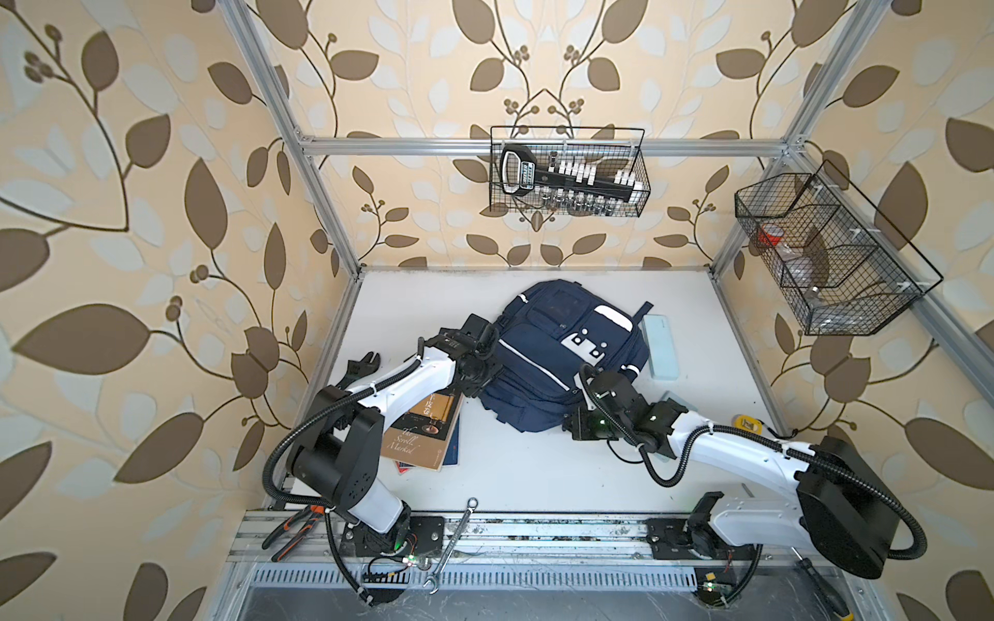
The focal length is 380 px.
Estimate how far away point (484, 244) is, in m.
1.196
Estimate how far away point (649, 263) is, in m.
1.254
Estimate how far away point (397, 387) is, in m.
0.526
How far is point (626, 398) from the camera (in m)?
0.660
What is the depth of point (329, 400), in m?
0.467
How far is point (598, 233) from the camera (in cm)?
115.4
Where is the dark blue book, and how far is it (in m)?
(452, 450), 0.851 m
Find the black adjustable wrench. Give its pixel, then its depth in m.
(368, 365), 0.999 m
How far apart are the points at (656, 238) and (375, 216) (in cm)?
85.2
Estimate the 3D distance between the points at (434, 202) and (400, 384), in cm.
68.6
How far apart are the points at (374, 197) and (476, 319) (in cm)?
57.8
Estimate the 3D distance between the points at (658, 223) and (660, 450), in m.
0.732
